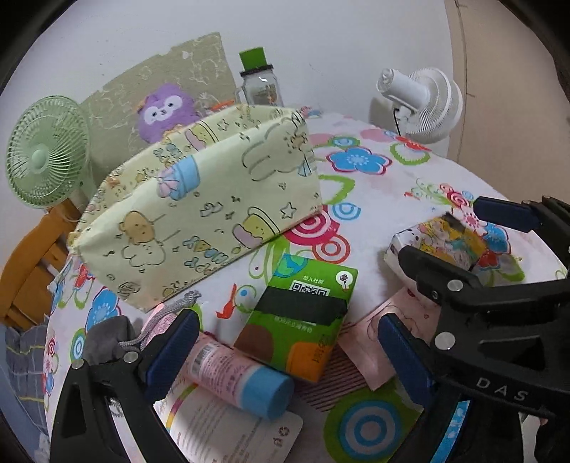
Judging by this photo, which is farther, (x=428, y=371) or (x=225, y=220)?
(x=225, y=220)

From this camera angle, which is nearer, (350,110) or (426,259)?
(426,259)

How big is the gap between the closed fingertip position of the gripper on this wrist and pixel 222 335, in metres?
0.056

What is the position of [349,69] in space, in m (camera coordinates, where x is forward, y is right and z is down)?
(0.508, 0.200, -0.582)

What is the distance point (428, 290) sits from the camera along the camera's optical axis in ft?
0.278

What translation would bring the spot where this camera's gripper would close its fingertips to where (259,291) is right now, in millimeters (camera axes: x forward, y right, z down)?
(34, -21, -3)

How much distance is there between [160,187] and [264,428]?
0.495 ft

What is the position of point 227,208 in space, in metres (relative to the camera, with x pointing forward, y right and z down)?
(0.144, -0.041, -0.028)

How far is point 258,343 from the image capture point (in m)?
0.111

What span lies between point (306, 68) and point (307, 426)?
28.74 inches

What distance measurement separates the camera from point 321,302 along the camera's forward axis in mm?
119

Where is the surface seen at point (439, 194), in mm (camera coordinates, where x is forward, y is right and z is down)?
(189, 164, -59)

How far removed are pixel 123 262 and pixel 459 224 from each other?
25.2 centimetres

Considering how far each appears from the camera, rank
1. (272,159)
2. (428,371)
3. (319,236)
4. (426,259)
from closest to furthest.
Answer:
(428,371)
(426,259)
(272,159)
(319,236)

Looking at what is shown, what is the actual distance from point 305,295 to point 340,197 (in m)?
0.127

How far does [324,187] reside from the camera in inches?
9.07

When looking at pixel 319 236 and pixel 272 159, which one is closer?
pixel 272 159

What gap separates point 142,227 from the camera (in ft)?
0.379

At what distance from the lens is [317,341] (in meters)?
0.105

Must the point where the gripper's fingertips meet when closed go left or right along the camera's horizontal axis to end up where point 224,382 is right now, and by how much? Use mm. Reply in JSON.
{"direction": "left", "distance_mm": 33}

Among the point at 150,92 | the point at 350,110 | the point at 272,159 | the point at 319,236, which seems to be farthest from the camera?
the point at 350,110

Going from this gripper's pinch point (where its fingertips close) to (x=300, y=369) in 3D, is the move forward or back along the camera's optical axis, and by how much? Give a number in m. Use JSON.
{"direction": "back", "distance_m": 0.034}

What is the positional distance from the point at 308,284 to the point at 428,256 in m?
0.070

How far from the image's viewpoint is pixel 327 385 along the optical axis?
0.109m

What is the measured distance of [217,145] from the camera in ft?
0.387

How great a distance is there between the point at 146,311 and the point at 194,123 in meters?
0.218

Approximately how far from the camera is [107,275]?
11.9cm
